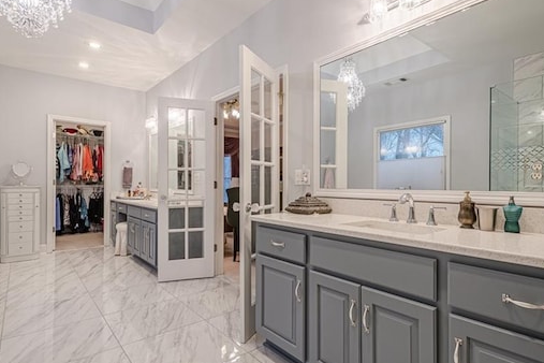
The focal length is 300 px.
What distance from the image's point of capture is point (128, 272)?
3.90 metres

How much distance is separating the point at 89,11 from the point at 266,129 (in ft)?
7.95

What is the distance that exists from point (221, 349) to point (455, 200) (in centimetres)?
175

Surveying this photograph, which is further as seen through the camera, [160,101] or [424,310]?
[160,101]

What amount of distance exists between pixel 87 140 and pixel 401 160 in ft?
21.3

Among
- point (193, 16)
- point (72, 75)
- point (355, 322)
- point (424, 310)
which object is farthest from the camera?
point (72, 75)

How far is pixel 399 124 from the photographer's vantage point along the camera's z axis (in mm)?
1946

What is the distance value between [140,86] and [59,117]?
54.5 inches

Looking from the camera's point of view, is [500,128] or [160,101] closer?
[500,128]

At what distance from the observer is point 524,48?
4.61 feet

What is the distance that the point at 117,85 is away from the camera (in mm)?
5621

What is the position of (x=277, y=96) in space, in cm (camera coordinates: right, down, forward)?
(5, -75, 264)

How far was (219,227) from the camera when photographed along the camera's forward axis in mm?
3779

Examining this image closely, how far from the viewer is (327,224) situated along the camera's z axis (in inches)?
63.6

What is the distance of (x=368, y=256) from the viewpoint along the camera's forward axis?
1.38 metres

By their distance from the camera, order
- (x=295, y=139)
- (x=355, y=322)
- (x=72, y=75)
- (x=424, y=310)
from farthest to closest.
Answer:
(x=72, y=75) > (x=295, y=139) > (x=355, y=322) > (x=424, y=310)

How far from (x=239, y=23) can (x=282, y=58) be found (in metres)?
0.95

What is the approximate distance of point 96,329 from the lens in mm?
2394

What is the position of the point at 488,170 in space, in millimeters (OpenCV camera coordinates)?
(1125, -59, 1526)

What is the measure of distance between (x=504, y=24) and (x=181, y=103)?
3.11 meters

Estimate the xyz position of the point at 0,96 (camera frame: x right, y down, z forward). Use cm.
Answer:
(-407, -128, 473)

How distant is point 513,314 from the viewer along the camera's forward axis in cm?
96

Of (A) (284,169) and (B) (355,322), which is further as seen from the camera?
(A) (284,169)
